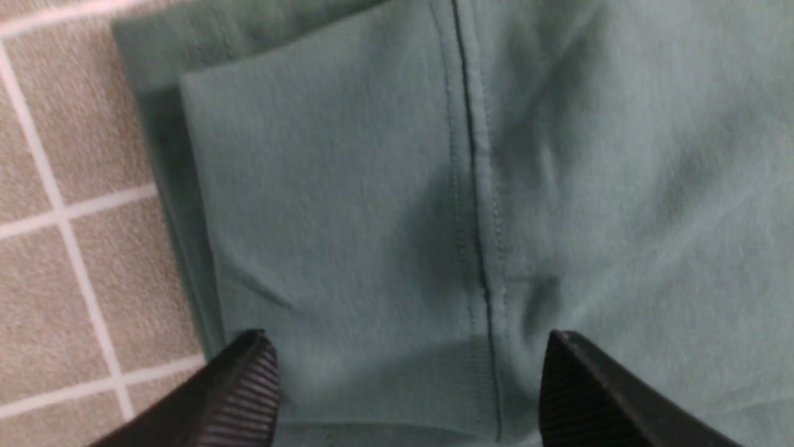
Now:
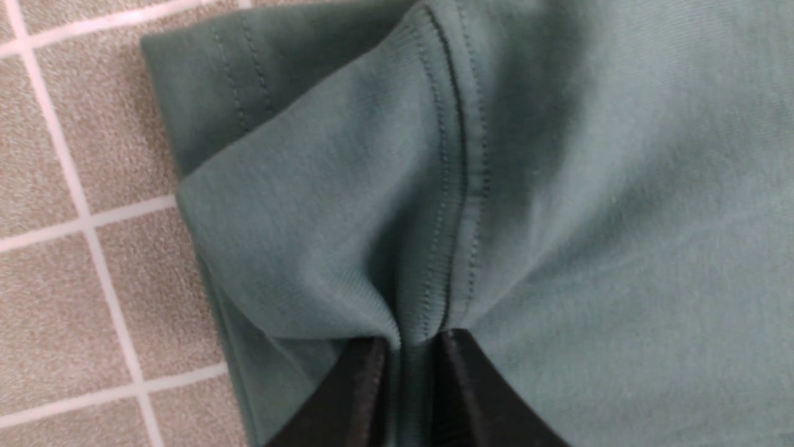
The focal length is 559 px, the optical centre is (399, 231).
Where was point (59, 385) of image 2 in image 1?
[36, 379]
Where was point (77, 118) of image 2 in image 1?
[48, 109]
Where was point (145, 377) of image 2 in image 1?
[122, 370]
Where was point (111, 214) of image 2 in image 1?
[85, 206]
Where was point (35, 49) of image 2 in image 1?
[3, 39]
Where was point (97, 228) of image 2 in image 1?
[71, 220]
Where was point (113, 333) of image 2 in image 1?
[89, 326]
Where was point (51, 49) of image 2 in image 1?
[20, 38]
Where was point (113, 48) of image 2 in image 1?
[82, 37]
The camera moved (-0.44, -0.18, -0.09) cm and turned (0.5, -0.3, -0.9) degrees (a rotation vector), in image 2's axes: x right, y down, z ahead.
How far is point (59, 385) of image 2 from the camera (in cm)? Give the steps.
In image 1: (36, 379)
Lens distortion: small
Corrected for the turn = (36, 379) rotated by (-0.5, 0.3, 0.9) degrees = (37, 378)
Parallax in x = 37 - 59 = -22 px
Pixels from centre = 37 - 399 = -362 px
Depth = (focal length · move right - pixels from centre · move ahead) / parallax = (559 · (-0.44) - (-362) · (-0.09)) / (-22) = (-245.96 - 32.58) / (-22) = -278.54 / (-22) = 12.7 cm
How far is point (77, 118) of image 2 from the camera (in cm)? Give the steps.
In image 1: (48, 109)
Lens distortion: small
Corrected for the turn = (48, 109) rotated by (-0.5, 0.3, 0.9) degrees = (55, 109)
Parallax in x = 55 - 77 = -22 px
Pixels from centre = 55 - 399 = -344 px
Depth = (focal length · move right - pixels from centre · move ahead) / parallax = (559 · (-0.44) - (-344) · (-0.09)) / (-22) = (-245.96 - 30.96) / (-22) = -276.92 / (-22) = 12.6 cm
